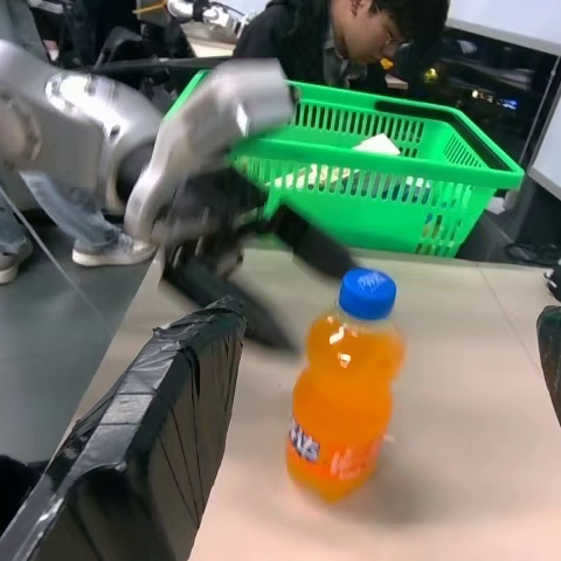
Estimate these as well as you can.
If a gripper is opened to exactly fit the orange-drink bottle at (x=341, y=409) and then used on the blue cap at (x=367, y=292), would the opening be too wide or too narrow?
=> too wide
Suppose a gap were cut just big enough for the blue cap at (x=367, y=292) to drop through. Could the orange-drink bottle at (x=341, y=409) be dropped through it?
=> no
